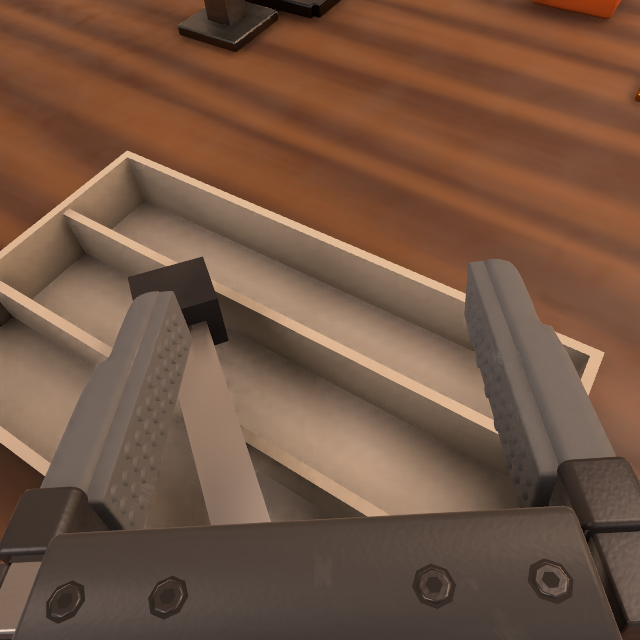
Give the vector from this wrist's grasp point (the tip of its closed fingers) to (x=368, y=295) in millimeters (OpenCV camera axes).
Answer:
(22, -7, 113)

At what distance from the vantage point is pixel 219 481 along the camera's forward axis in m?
0.158

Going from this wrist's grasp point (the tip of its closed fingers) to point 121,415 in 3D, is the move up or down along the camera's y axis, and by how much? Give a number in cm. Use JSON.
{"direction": "down", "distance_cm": 2.2}

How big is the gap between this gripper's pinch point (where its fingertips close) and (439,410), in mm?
83

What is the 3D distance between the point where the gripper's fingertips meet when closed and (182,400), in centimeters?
7.0

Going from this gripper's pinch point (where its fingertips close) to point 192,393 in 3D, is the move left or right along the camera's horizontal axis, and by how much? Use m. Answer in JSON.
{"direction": "left", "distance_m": 0.042}

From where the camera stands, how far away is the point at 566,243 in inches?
10.73

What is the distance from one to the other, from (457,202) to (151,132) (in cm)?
19.7

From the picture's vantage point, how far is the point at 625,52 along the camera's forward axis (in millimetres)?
372

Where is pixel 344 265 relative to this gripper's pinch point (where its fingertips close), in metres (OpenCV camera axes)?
(0.011, -0.020, 0.106)

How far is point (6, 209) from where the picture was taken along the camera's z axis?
30.4cm

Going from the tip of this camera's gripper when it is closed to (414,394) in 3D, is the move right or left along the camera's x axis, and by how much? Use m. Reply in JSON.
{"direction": "right", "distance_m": 0.034}

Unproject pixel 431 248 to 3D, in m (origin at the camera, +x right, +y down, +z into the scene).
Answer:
(0.057, -0.037, 0.274)

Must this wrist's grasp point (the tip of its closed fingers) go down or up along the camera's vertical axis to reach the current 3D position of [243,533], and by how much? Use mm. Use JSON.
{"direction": "down", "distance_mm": 32}

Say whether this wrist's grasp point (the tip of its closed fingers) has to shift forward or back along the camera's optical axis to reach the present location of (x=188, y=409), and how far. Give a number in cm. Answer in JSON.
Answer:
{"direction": "forward", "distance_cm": 4.2}

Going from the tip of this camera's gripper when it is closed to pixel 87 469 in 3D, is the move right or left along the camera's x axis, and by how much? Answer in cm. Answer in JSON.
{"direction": "left", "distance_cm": 4.0}

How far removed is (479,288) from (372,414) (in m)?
0.112

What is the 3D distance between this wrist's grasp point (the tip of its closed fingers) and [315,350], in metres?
0.082

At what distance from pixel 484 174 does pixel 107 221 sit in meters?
0.209

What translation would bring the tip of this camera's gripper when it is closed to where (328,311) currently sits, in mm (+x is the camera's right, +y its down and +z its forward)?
(4, 0, 116)
